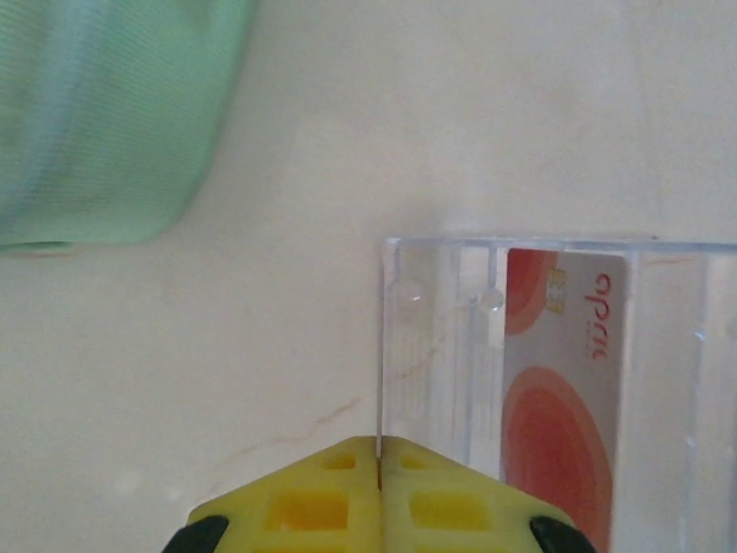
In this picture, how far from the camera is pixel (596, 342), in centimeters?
about 11.5 centimeters

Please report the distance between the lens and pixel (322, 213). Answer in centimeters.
about 17.8 centimeters

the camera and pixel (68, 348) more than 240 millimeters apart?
no

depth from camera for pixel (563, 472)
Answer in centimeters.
about 12.5 centimeters

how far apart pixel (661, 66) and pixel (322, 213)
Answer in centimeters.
about 12.6 centimeters

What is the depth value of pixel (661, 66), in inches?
about 6.5 inches

